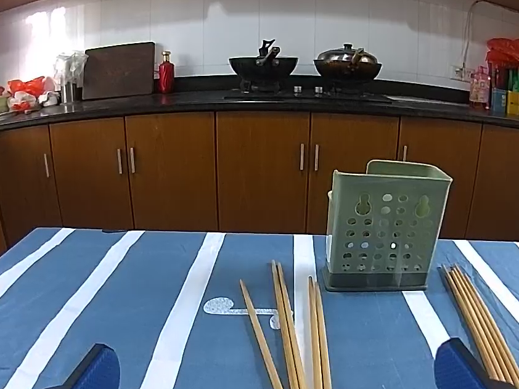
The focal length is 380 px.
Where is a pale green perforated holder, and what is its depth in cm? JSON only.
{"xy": [381, 230], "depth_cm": 40.5}
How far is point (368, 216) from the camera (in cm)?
39.6
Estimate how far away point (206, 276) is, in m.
0.46
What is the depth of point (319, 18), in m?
1.77
